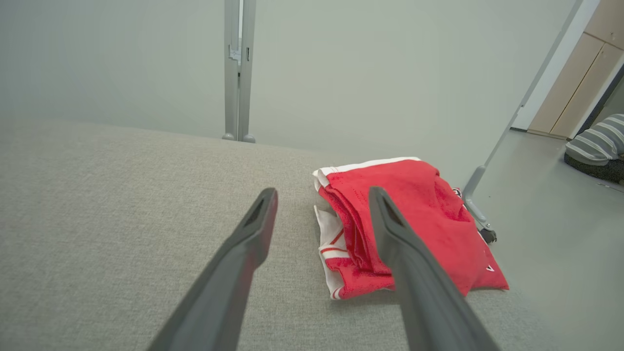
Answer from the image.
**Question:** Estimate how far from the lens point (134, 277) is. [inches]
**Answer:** 7.6 in

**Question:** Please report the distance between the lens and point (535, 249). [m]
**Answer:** 1.019 m

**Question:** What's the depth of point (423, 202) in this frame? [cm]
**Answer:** 26.4 cm

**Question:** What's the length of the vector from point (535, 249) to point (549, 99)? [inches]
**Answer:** 98.0 in

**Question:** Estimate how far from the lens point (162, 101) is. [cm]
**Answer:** 70.2 cm

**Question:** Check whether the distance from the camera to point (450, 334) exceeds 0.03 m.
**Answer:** Yes

